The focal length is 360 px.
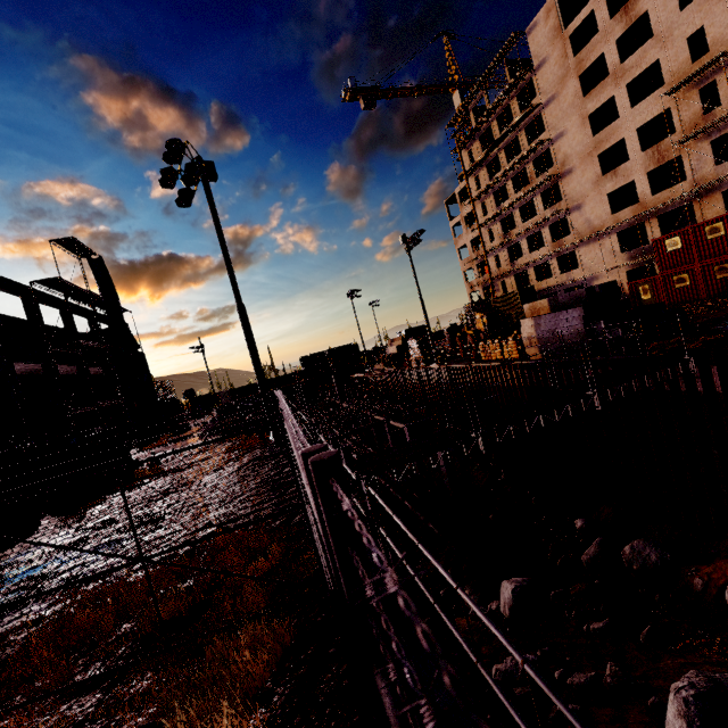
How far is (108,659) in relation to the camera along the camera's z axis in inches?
167

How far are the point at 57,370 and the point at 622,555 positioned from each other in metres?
29.4

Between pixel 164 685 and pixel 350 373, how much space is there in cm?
7277

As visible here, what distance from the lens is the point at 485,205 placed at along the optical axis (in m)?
53.9

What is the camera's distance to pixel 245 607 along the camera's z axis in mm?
4492

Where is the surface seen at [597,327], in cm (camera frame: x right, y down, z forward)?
(971, -154, 1512)

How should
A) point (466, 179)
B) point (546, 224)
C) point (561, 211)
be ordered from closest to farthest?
point (561, 211) → point (546, 224) → point (466, 179)

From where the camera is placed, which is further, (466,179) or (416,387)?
(466,179)

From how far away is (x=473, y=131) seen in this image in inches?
2002

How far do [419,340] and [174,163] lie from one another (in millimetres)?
24832

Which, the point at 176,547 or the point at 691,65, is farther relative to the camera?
the point at 691,65

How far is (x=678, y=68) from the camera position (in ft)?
94.9

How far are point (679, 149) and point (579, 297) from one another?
24974 mm

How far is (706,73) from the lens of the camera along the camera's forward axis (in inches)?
1072

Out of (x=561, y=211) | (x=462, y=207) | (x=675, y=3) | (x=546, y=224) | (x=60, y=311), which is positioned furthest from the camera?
(x=462, y=207)

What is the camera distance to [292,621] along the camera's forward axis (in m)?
4.37

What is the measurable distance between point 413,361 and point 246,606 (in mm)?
31991

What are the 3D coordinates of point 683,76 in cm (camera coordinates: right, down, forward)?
(2523, -2271, 2878)

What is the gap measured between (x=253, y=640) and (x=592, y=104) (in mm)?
48977

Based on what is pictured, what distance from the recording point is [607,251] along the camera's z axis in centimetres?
3831

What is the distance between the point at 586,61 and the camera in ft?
116

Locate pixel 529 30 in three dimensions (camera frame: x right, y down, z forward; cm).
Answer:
(1820, -3672, 4003)

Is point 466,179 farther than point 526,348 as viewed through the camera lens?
Yes
